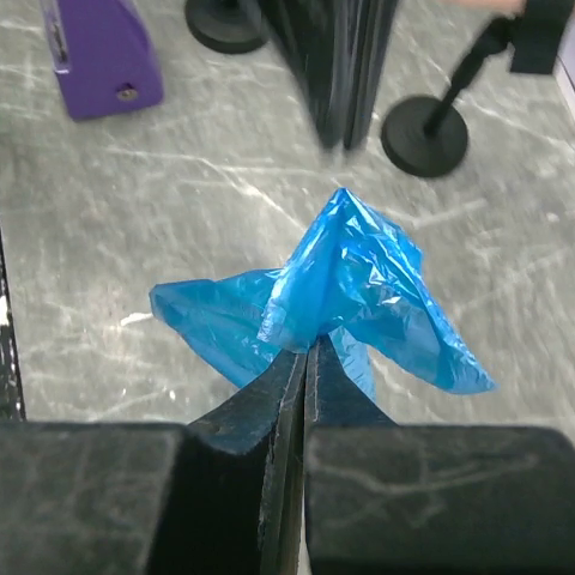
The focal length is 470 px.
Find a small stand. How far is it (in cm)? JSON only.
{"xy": [218, 23], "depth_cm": 56.7}
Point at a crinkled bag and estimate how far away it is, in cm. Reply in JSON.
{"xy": [351, 286], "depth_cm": 13.1}
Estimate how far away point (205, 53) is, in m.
0.571
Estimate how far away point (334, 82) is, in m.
0.139
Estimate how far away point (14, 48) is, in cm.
53.8
